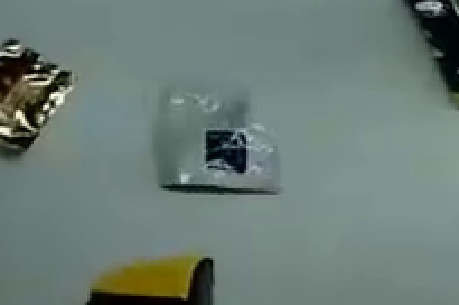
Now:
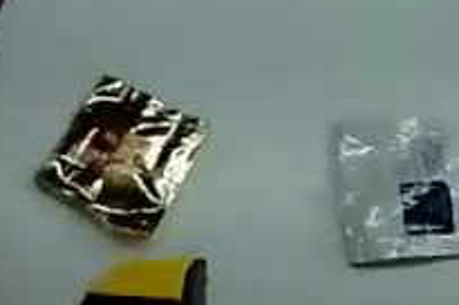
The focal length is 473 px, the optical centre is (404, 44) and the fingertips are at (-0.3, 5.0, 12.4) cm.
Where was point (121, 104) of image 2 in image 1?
[18, 59]
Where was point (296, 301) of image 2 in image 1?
[120, 209]
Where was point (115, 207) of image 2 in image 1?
[3, 130]
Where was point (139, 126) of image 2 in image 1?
[29, 75]
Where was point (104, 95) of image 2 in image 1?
[7, 52]
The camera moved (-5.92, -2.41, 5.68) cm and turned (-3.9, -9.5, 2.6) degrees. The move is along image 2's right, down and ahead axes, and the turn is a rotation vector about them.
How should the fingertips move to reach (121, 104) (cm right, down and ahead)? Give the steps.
Same point in image 1: (18, 59)
Lens distortion: noticeable, but triangulation still works here
With the camera's turn undone = (18, 59) rotated by (3.9, 9.5, -2.6) degrees = (135, 41)
Parallax in y = 41 - 104 = -63 px
Pixels from centre = 41 - 44 = -3 px
Depth = (focal length * move down - pixels from centre * move ahead) / parallax = (473 * (-2.41) - (-3) * 5.68) / (-63) = (-1139.93 - (-17.04)) / (-63) = -1122.89 / (-63) = 17.8 cm
Right of the camera ≈ -12.3 cm
Down from the camera ≈ 2.6 cm
Offset = (right, down, depth) - fingertips = (-12.3, 2.6, 17.8) - (-0.3, 5.0, 12.4) = (-12.0, -2.4, 5.4) cm
Is that point where the fingertips would close? no
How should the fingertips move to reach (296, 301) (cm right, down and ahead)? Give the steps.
Same point in image 1: (120, 209)
Lens distortion: noticeable, but triangulation still works here
With the camera's turn undone = (120, 209) rotated by (3.9, 9.5, -2.6) degrees = (228, 172)
Parallax in y = 172 - 301 = -129 px
Pixels from centre = 172 - 44 = 128 px
Depth = (focal length * move down - pixels from centre * move ahead) / parallax = (473 * (-2.41) - 128 * 5.68) / (-129) = (-1139.93 - 727.04) / (-129) = -1866.97 / (-129) = 14.5 cm
Right of the camera ≈ -3.8 cm
Down from the camera ≈ 9.0 cm
Offset = (right, down, depth) - fingertips = (-3.8, 9.0, 14.5) - (-0.3, 5.0, 12.4) = (-3.5, 4.0, 2.1) cm
Is that point where the fingertips would close? no
